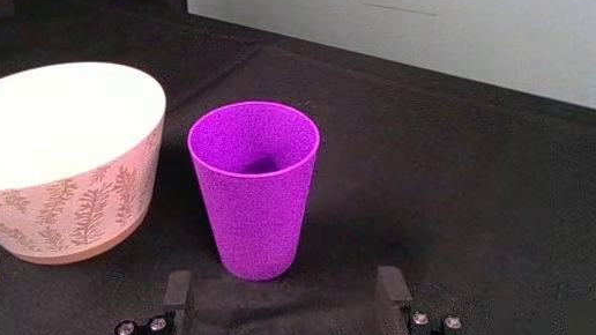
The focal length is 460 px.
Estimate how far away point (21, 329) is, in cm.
22.1
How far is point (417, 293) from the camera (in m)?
0.24
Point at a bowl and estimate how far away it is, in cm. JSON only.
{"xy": [44, 153], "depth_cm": 31.0}
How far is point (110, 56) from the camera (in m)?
0.50
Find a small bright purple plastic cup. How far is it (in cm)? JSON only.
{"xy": [252, 149], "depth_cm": 25.8}
